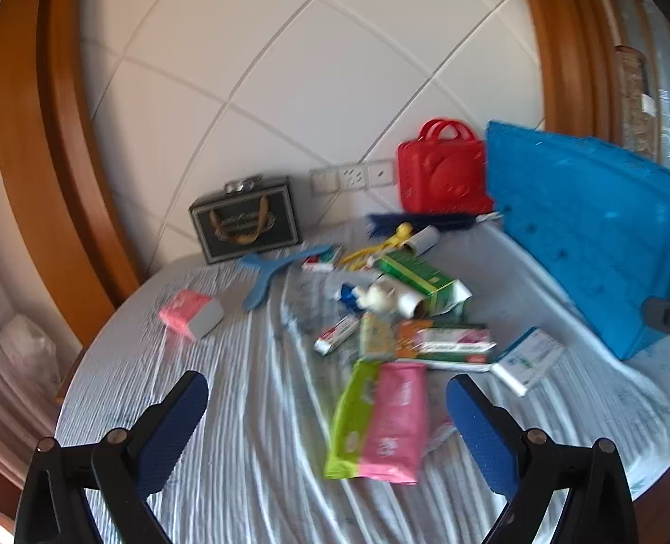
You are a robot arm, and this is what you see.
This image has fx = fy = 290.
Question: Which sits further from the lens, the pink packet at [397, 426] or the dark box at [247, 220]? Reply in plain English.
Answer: Between the dark box at [247, 220] and the pink packet at [397, 426], the object deeper in the scene is the dark box.

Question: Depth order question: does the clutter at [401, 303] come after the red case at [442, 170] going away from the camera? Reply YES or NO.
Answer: NO

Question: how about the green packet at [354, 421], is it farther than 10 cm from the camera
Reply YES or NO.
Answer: YES

